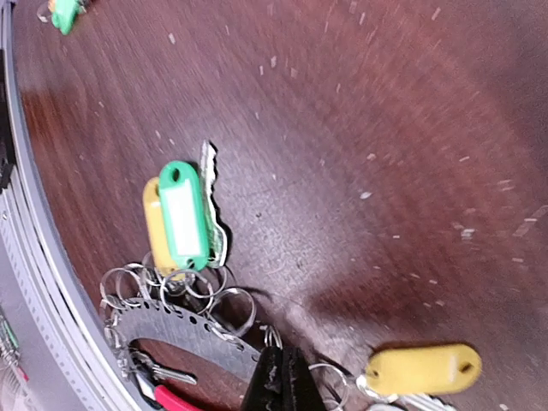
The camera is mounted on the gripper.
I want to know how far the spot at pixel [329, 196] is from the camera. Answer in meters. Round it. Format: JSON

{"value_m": 0.10}

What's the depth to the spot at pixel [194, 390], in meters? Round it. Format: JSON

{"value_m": 0.14}

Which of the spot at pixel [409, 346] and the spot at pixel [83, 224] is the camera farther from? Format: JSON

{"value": "spot at pixel [83, 224]"}

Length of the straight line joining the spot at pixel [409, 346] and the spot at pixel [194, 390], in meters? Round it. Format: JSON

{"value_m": 0.12}

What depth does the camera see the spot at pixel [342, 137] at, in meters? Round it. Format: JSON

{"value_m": 0.10}

